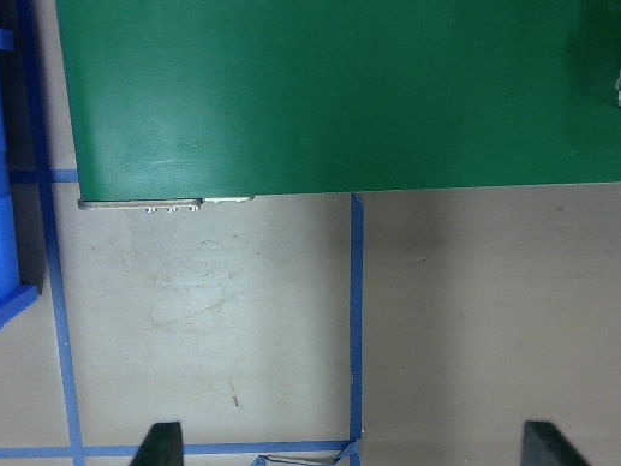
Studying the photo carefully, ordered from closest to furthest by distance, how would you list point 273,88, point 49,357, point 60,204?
point 273,88 → point 60,204 → point 49,357

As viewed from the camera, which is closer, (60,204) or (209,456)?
(60,204)

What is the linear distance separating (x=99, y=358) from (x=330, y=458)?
0.216 meters

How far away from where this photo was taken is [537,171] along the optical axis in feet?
1.185

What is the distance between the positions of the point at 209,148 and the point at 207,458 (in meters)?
0.284

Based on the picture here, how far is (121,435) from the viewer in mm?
480

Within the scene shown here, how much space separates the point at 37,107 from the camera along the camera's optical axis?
0.415 m

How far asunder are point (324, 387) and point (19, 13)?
37.0 cm

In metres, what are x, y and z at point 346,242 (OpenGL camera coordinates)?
(0.029, -0.007, -0.444)

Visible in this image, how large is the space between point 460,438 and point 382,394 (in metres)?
0.082

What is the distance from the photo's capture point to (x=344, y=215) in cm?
43.9

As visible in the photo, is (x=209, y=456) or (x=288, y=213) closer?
(x=288, y=213)

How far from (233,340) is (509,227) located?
24.2 centimetres

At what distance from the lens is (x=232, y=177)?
359mm

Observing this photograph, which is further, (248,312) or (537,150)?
(248,312)

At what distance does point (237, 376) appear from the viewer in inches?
18.47

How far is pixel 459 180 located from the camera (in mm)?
361

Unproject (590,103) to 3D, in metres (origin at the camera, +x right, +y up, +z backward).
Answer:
(0.178, 0.082, -0.353)

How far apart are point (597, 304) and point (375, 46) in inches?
11.32

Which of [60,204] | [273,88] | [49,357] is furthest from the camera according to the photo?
[49,357]

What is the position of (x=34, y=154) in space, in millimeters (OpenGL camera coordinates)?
(-209, 60, -423)

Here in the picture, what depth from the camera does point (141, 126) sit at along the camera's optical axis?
351 millimetres

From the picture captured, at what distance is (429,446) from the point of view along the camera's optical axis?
48.7cm
